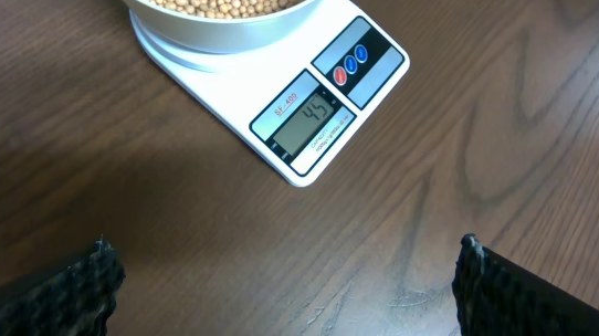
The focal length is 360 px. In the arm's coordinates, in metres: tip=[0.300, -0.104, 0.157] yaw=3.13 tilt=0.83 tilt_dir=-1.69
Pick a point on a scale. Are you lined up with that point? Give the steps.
Scale: at (294, 92)
Where the gripper would land if lowered vertically: (261, 271)
Offset right in the image ≈ 0.020 m
Offset up in the image ≈ 0.128 m
Image right, in the arm's axes = (cos(yaw), sin(yaw)) = (cos(3.13), sin(3.13)) = (-1.000, 0.012)
Image up, in the arm's axes = (-sin(yaw), cos(yaw)) = (-0.012, -1.000)
Move = offset right * image right + offset up * image up = 0.020 * (-1.000, 0.012) + 0.128 * (-0.012, -1.000) = (-0.022, -0.128) m
Goal = tip + move = (0.300, -0.104) + (-0.022, -0.128) = (0.278, -0.232) m
Distance to move = sqrt((-0.022)^2 + (-0.128)^2) = 0.130 m
Lined up (within 0.02 m)? 0.130 >= 0.02, so no
